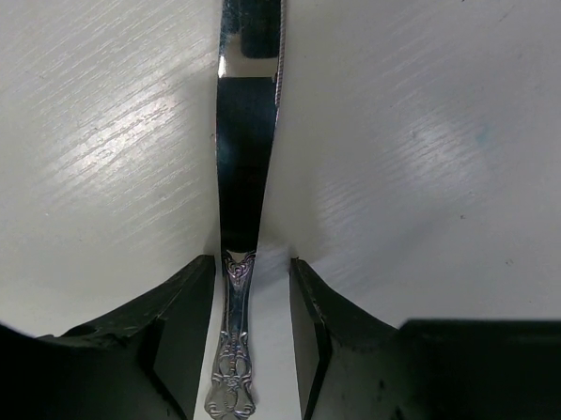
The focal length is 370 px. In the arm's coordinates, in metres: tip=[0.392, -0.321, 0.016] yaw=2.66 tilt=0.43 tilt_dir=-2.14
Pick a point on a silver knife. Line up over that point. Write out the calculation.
Silver knife: at (245, 163)
Where the gripper would land: (249, 264)
Error right in the picture ≈ 0.000 m
Error up in the picture ≈ 0.044 m
Picture right, in the arm's axes = (cos(yaw), sin(yaw)) = (cos(2.66), sin(2.66)) = (-0.886, 0.463)
Picture up, in the arm's axes = (-sin(yaw), cos(yaw)) = (-0.463, -0.886)
Move = error right * picture right + error up * picture up = 0.000 * (-0.886, 0.463) + 0.044 * (-0.463, -0.886) = (-0.020, -0.039) m
New position = tip + move = (0.392, -0.321) + (-0.020, -0.039) = (0.372, -0.360) m
Distance to move = sqrt((-0.020)^2 + (-0.039)^2) = 0.044 m
Lined up to begin with (within 0.02 m)? 0.044 >= 0.02, so no
